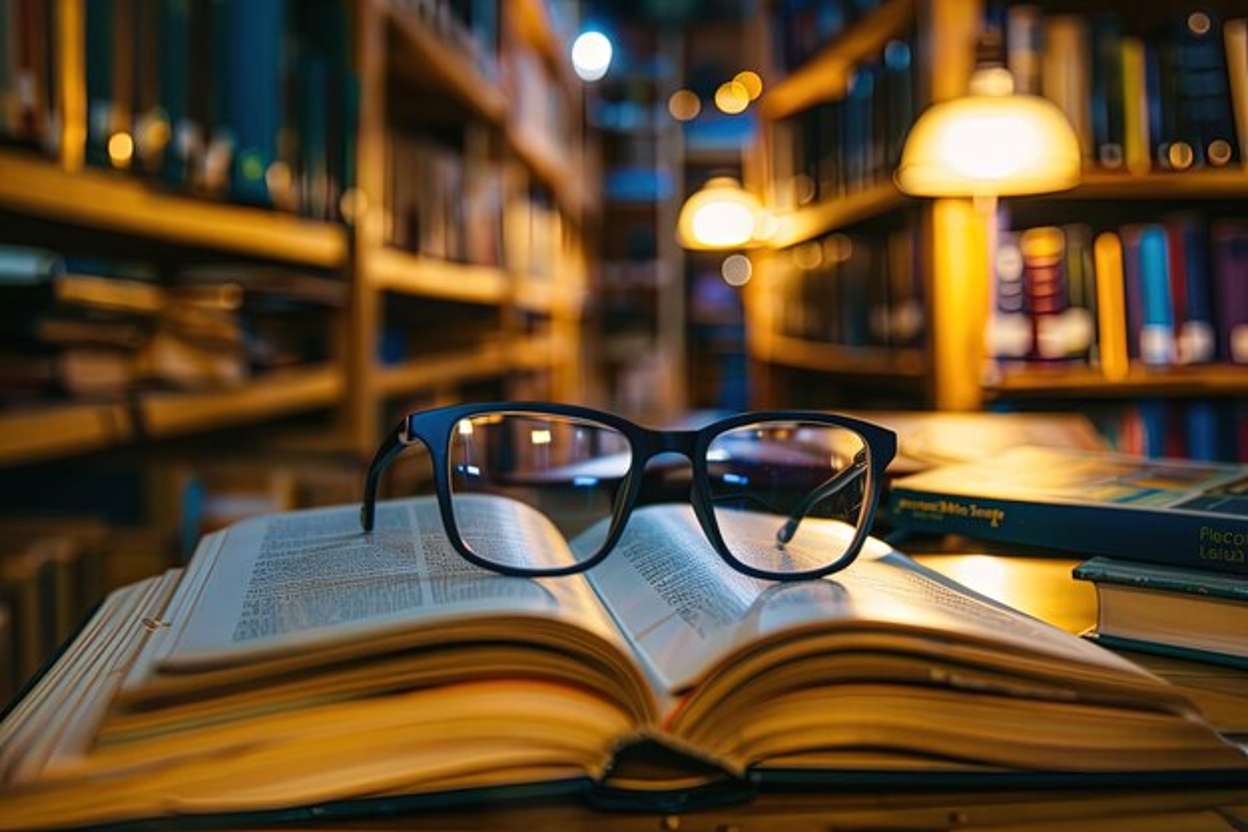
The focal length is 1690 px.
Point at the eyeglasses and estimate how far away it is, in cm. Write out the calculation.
Location: (601, 467)
Opposite edges: (369, 475), (876, 491)
Size in pixels = sqrt((876 - 369)^2 + (491 - 475)^2) = 507 px
Real size ≈ 14.2 cm
Depth = focal length * real size / size in pixels = 1690 * 14.2 / 507 = 47.3 cm
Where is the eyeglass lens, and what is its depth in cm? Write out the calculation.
Location: (535, 487)
Opposite edges: (451, 487), (624, 483)
Size in pixels = sqrt((624 - 451)^2 + (487 - 483)^2) = 173 px
Real size ≈ 5.0 cm
Depth = focal length * real size / size in pixels = 1690 * 5.0 / 173 = 48.8 cm
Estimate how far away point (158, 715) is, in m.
0.378
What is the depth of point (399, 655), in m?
0.388
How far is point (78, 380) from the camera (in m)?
0.678
